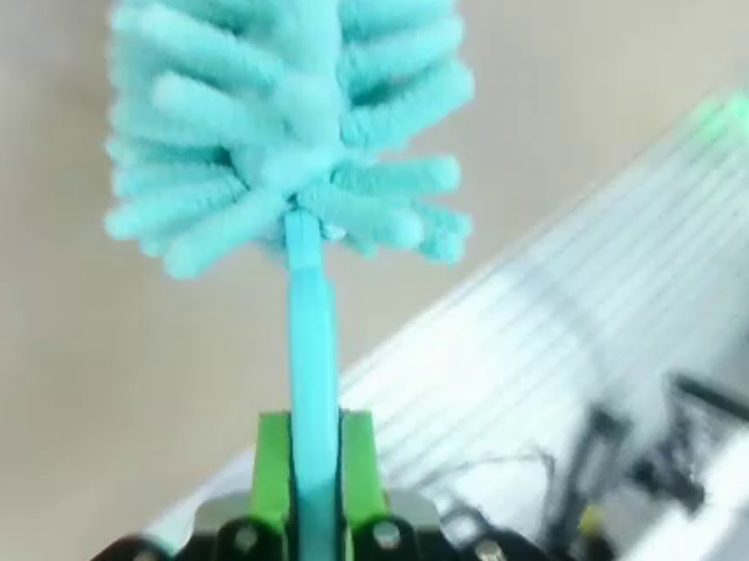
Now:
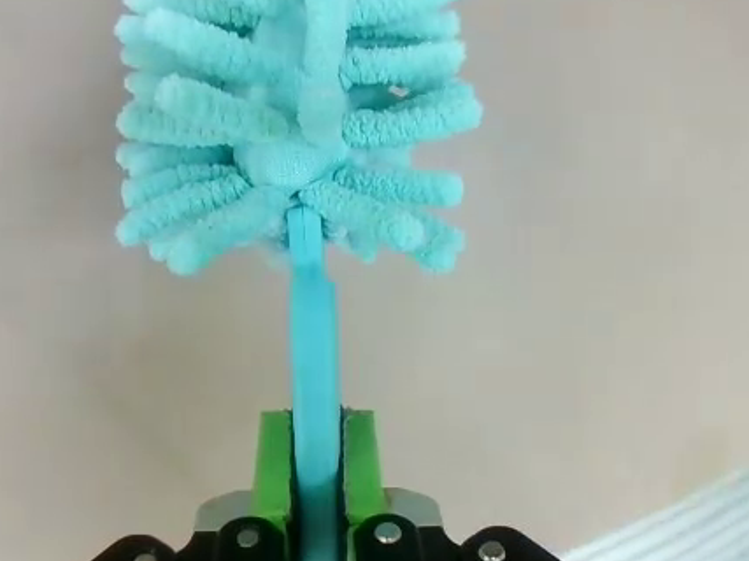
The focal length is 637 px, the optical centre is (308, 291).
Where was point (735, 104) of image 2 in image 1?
out of view
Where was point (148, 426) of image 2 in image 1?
hidden
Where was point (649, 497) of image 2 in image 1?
[613, 148]
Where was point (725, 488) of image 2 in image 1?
[667, 187]
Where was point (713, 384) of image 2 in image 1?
[626, 43]
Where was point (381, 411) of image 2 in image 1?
hidden
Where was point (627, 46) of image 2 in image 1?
out of view
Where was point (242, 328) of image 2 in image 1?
hidden
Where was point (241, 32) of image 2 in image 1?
moved
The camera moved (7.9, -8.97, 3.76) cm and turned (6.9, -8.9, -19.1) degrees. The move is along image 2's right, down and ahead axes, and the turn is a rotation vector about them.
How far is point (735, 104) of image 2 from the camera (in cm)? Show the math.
Same point in image 1: out of view, so can't triangulate
Depth ≈ 26.5 cm
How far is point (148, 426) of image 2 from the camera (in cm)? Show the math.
Same point in image 1: hidden, so can't triangulate
Depth ≈ 26.9 cm
